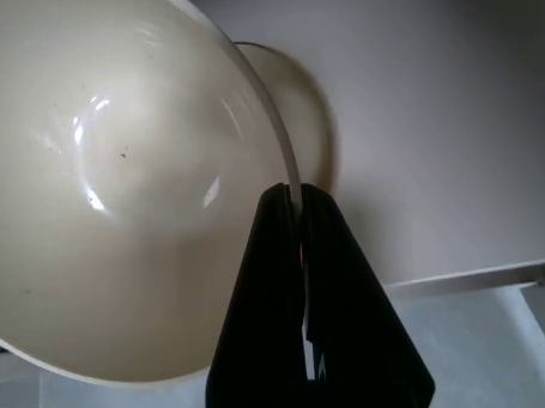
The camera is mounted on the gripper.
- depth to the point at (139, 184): 0.18 m
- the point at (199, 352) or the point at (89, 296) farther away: The point at (89, 296)
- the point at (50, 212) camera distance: 0.18 m
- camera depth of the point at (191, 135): 0.17 m
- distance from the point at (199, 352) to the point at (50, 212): 0.10 m
